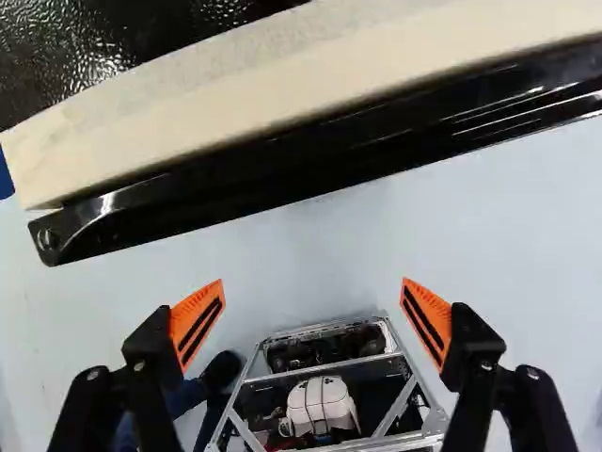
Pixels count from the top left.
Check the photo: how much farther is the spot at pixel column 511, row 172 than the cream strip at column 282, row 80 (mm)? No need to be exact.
716 mm.
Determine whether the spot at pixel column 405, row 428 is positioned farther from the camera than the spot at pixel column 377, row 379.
Nope.
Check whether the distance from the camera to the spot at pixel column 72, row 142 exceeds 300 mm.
Nope.
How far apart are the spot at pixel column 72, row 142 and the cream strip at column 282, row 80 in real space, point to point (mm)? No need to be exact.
126 mm.
